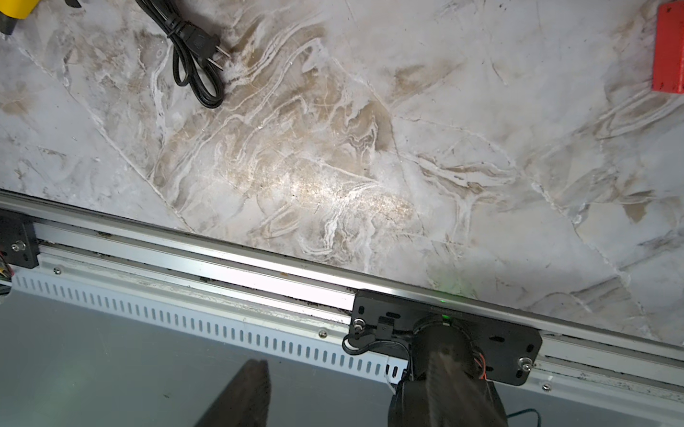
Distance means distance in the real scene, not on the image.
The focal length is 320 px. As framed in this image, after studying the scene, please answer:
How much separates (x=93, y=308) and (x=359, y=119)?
1.417 feet

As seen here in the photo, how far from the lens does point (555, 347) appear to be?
0.347m

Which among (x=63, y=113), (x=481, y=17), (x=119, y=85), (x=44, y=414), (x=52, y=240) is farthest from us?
(x=44, y=414)

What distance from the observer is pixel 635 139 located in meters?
0.257

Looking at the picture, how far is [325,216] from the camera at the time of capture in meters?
0.339

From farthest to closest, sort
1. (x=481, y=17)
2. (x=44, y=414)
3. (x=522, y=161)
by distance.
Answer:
1. (x=44, y=414)
2. (x=522, y=161)
3. (x=481, y=17)

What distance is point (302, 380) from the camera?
435 mm

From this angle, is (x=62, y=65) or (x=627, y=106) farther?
(x=62, y=65)

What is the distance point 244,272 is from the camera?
0.384 m

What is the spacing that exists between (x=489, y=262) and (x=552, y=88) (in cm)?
15.9

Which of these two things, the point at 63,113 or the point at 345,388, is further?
the point at 345,388

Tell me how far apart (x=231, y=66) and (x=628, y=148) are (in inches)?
13.94

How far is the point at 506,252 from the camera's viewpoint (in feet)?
1.039

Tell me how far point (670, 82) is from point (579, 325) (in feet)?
0.743

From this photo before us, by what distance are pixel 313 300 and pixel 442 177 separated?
19.8 centimetres

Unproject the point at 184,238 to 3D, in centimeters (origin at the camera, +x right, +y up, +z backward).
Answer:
(-18.5, -2.6, -38.7)

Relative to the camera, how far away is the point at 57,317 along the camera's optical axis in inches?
18.73

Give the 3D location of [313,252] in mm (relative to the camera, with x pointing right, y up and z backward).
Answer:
(-31, -39, -359)

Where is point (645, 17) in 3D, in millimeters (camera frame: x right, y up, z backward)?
(227, 136, -225)

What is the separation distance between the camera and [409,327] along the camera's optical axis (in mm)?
360

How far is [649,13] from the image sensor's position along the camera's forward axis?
0.734ft

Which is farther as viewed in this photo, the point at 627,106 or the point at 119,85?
the point at 119,85

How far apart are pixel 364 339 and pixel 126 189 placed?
31.3cm
